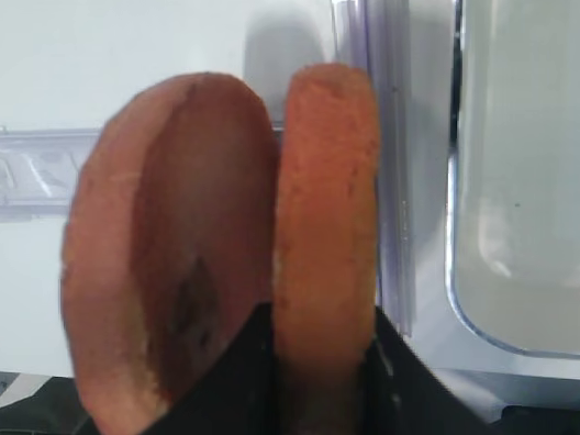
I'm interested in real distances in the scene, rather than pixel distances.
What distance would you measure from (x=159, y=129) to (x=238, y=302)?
5.1 cm

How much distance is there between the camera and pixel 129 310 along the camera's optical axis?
0.099m

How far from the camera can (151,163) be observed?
0.103 meters

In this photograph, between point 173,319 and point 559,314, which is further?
point 559,314

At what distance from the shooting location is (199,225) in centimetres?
11.9

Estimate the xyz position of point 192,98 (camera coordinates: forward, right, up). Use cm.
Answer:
(11.8, -2.1, 2.6)

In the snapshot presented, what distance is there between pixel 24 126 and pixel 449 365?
186 mm

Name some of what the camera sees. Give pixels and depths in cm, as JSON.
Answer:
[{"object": "cream tray", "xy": [556, 182], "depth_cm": 16.7}]

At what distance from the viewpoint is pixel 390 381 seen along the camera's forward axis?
0.276 ft

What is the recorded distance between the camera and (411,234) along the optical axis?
0.188m

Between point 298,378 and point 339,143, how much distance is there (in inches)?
1.63

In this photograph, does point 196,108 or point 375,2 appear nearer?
point 196,108

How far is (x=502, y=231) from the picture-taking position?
7.07 inches

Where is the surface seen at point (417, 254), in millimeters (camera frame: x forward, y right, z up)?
(192, 46, -13)

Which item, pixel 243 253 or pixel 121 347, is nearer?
pixel 121 347

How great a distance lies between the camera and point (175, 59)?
0.574 ft

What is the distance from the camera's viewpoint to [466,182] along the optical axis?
172mm

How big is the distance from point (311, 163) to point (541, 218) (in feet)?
0.370
